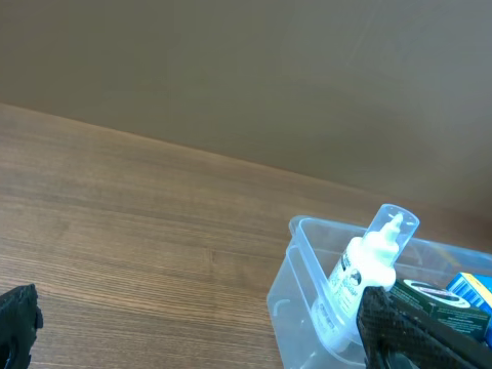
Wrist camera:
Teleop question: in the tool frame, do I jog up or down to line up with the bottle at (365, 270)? Down.
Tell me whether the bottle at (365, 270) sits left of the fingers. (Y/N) N
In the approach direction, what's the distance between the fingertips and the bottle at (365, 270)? 5.6 in forward.
